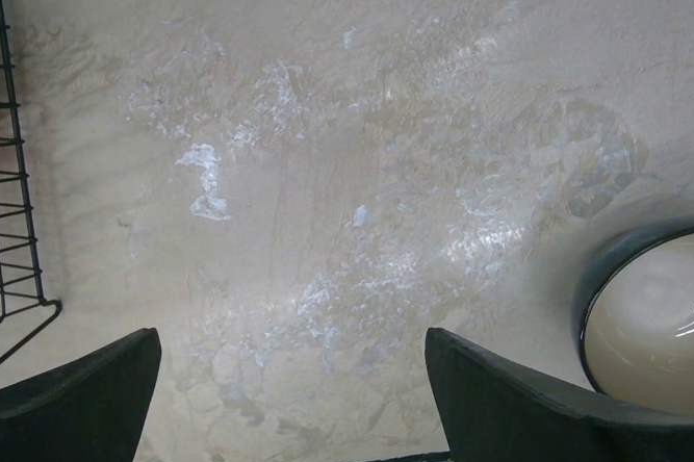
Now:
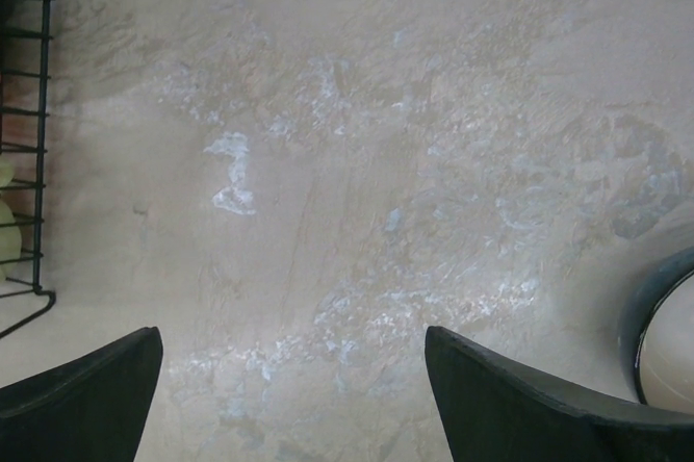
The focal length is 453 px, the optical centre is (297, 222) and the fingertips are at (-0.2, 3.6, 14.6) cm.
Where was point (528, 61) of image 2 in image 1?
[477, 52]
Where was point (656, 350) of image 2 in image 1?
[608, 320]
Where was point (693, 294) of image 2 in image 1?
[647, 268]
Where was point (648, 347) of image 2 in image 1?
[599, 317]
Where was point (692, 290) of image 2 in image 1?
[646, 265]
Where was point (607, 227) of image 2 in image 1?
[563, 208]
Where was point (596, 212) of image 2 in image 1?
[552, 194]
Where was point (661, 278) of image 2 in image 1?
[615, 253]
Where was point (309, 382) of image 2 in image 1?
[299, 366]
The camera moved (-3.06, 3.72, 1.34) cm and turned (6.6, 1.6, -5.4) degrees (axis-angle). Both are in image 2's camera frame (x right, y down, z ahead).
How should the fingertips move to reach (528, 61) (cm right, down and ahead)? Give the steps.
Match in image 1: (477, 52)
Lens distortion: small
With the camera's turn undone = (477, 52) rotated by (-6.6, -1.6, 5.4) degrees = (469, 127)
Disparity in y = 127 - 61 = 66 px
Pixels from centre = 127 - 222 = -95 px
Depth = (focal length * move down - pixels from centre * move ahead) / disparity = (453 * 3.72 - (-95) * 1.34) / 66 = (1685.16 - (-127.3)) / 66 = 1812.46 / 66 = 27.5 cm
Right of the camera ~ 14.1 cm
Down from the camera ~ -9.9 cm
Offset = (right, down, depth) - fingertips = (14.1, -9.9, 27.5) - (-0.2, 3.6, 14.6) = (14.3, -13.5, 12.9) cm
Would closing now pinch that exact spot? no
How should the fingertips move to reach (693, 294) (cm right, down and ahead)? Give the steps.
Match in image 1: (647, 268)
Lens distortion: small
With the camera's turn undone = (647, 268) rotated by (-6.6, -1.6, 5.4) degrees = (627, 352)
Disparity in x = 627 - 693 = -66 px
Pixels from centre = 627 - 297 = 330 px
Depth = (focal length * move right - pixels from centre * move ahead) / disparity = (453 * (-3.06) - 330 * 1.34) / (-66) = (-1386.18 - 442.2) / (-66) = -1828.38 / (-66) = 27.7 cm
Right of the camera ~ 24.6 cm
Down from the camera ~ 4.5 cm
Offset = (right, down, depth) - fingertips = (24.6, 4.5, 27.7) - (-0.2, 3.6, 14.6) = (24.8, 0.9, 13.1) cm
Would closing now pinch that exact spot? no
